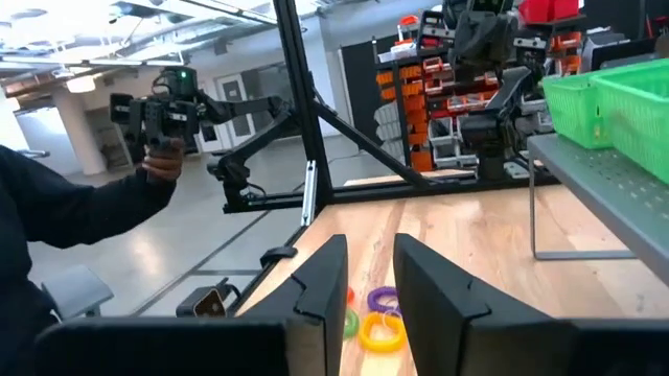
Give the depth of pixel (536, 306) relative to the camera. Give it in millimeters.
about 345 mm
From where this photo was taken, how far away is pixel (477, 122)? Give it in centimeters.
about 64.0 cm
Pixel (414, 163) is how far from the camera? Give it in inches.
about 99.9 in
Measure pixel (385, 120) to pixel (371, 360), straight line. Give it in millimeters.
about 2358 mm
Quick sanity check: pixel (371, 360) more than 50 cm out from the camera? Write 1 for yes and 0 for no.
0
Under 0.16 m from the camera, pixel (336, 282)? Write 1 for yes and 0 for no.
1
